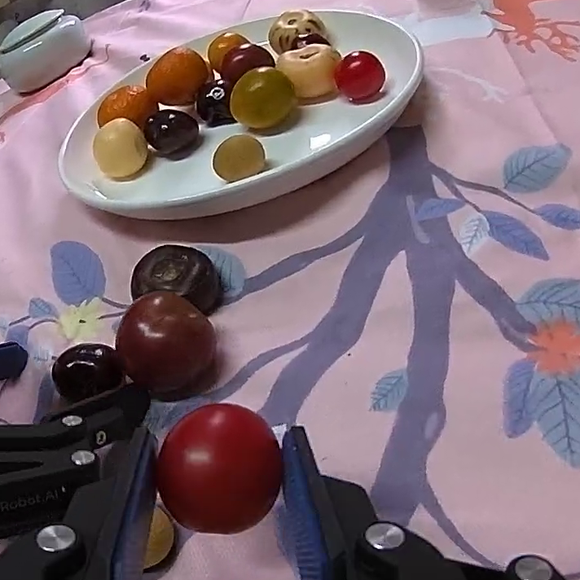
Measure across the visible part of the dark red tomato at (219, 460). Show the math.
True size ≈ 3.2 cm
Edge pixels: (219, 403), (219, 533)
Size in the image = 533 - 403 = 130 px
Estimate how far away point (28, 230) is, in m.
0.347
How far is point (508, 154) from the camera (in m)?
0.218
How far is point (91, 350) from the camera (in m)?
0.211
